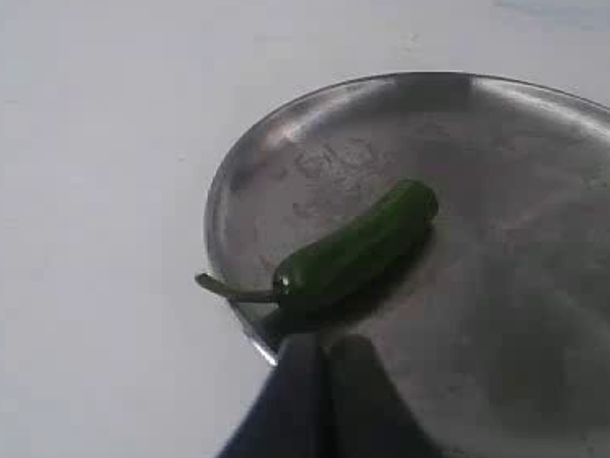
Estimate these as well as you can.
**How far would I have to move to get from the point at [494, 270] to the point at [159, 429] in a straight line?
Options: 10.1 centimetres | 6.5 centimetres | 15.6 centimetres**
15.6 centimetres

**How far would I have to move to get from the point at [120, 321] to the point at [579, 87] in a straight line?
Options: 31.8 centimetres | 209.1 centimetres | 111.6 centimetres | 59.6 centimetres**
31.8 centimetres

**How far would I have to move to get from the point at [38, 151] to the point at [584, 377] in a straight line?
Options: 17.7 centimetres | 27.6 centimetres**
27.6 centimetres

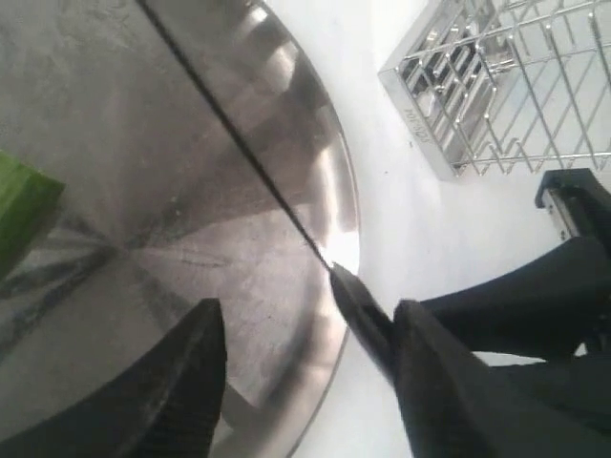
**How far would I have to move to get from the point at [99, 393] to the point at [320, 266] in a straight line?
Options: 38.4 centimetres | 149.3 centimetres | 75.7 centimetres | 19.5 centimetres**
19.5 centimetres

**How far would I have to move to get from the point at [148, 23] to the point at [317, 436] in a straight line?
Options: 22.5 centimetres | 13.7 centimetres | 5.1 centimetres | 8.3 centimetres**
22.5 centimetres

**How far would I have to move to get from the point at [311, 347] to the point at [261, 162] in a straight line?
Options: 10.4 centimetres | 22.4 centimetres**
10.4 centimetres

